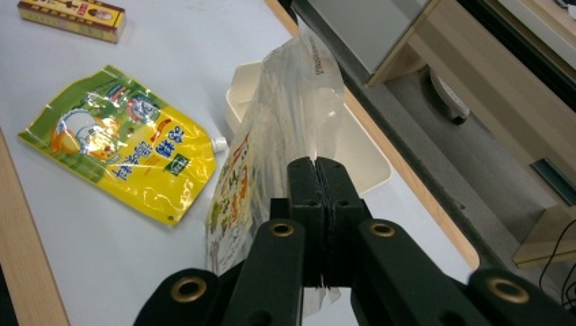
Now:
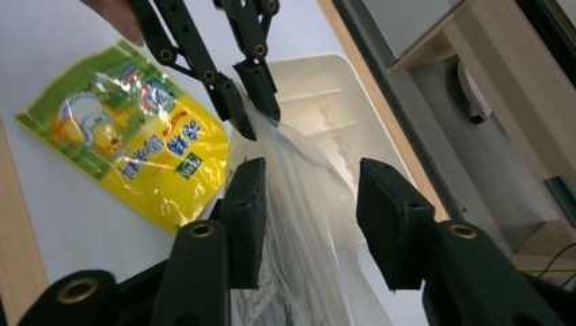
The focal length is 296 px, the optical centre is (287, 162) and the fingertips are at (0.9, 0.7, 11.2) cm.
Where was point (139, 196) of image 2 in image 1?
[132, 194]
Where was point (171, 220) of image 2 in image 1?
[165, 212]
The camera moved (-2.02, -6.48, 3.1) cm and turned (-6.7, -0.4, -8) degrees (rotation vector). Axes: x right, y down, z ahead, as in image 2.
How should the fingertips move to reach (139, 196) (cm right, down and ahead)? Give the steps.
Match in image 1: (132, 194)
Lens distortion: small
With the camera's turn undone = (132, 194) rotated by (6.7, 0.4, 8) degrees = (134, 138)
Parallax in y = 138 - 196 = -58 px
Pixels from centre = 138 - 162 = -24 px
Depth = (focal length * move down - pixels from centre * move ahead) / parallax = (296 * (-6.48) - (-24) * 3.1) / (-58) = (-1918.08 - (-74.4)) / (-58) = -1843.68 / (-58) = 31.8 cm
Right of the camera = (x - centre x) * depth / focal length = (139 - 287) * 31.8 / 296 = -15.9 cm
Down from the camera = (y - centre y) * depth / focal length = (196 - 162) * 31.8 / 296 = 3.7 cm
Offset = (right, down, depth) - fingertips = (-15.9, 3.7, 31.8) - (0.9, 0.7, 11.2) = (-16.8, 3.0, 20.6) cm
Between the fingers? no
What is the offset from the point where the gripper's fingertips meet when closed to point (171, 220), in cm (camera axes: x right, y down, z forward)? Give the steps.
Match in image 1: (165, 212)
Lens distortion: small
With the camera's turn undone = (165, 212) rotated by (6.7, 0.4, 8) degrees = (165, 160)
Parallax in y = 160 - 220 = -60 px
Pixels from centre = 160 - 162 = -2 px
Depth = (focal length * move down - pixels from centre * move ahead) / parallax = (296 * (-6.48) - (-2) * 3.1) / (-60) = (-1918.08 - (-6.2)) / (-60) = -1911.88 / (-60) = 31.9 cm
Right of the camera = (x - centre x) * depth / focal length = (171 - 287) * 31.9 / 296 = -12.5 cm
Down from the camera = (y - centre y) * depth / focal length = (220 - 162) * 31.9 / 296 = 6.3 cm
Offset = (right, down, depth) - fingertips = (-12.5, 6.3, 31.9) - (0.9, 0.7, 11.2) = (-13.4, 5.6, 20.7) cm
Between the fingers? no
